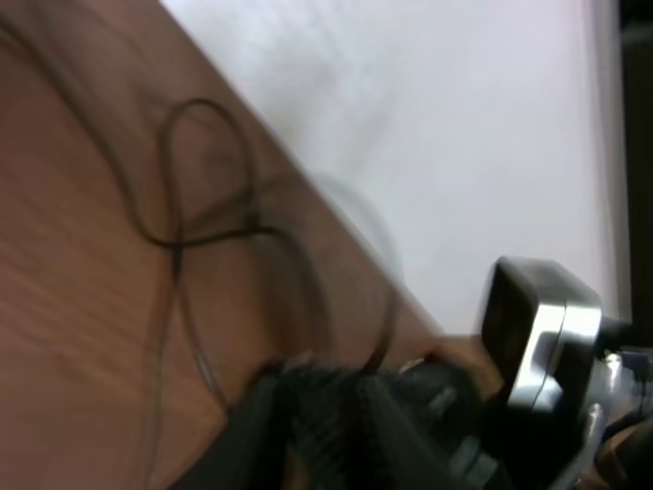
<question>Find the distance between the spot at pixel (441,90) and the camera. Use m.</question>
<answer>0.466 m</answer>
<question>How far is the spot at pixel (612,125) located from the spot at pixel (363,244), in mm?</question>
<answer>412 mm</answer>
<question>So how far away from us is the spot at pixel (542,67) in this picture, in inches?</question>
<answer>16.4 in</answer>
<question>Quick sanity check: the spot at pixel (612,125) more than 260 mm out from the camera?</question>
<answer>yes</answer>
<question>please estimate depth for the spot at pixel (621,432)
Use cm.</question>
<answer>18.6 cm</answer>
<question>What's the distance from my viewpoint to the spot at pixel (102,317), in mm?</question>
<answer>367 mm</answer>
